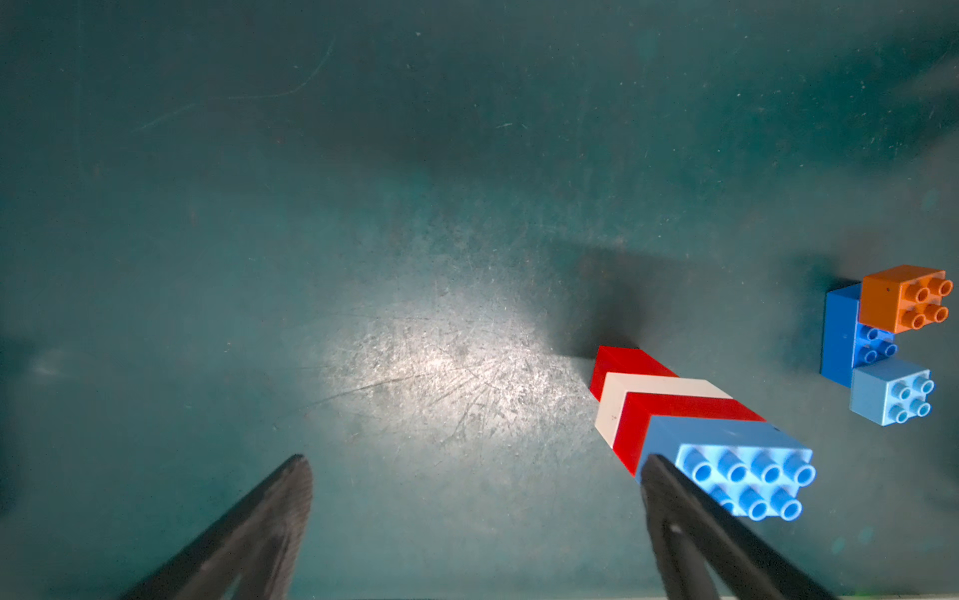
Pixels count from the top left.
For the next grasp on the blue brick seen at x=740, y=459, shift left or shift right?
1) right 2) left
1)
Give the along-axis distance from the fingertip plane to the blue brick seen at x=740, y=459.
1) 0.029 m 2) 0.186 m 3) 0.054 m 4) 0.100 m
1)
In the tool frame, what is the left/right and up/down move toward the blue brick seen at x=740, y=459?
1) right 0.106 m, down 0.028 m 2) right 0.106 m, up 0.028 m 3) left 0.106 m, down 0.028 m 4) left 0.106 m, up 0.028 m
1)
